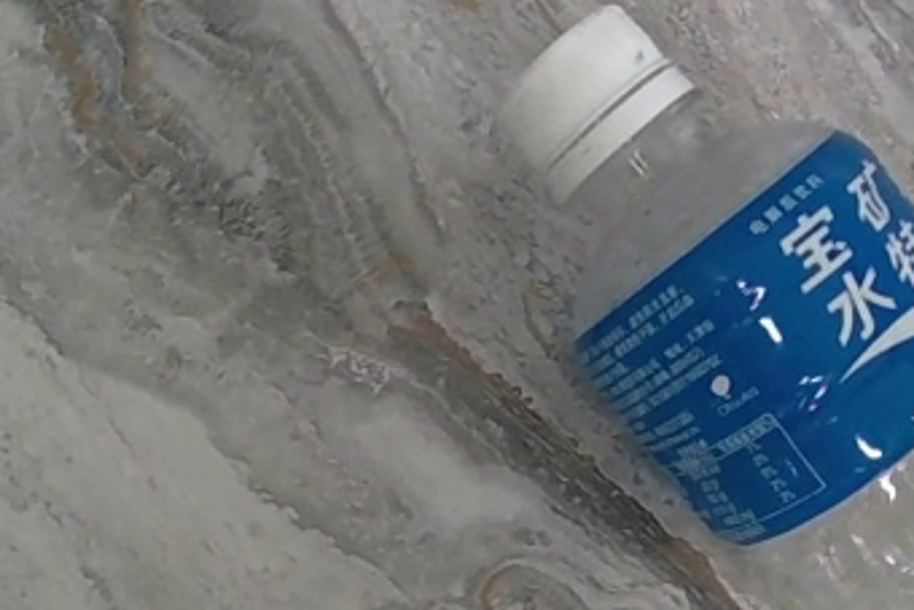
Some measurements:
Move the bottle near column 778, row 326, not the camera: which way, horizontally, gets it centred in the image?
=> Left.
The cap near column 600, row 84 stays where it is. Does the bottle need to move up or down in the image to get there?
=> Up.
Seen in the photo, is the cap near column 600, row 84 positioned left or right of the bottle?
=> Left.
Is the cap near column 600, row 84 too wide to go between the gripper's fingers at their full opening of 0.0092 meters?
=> Yep.
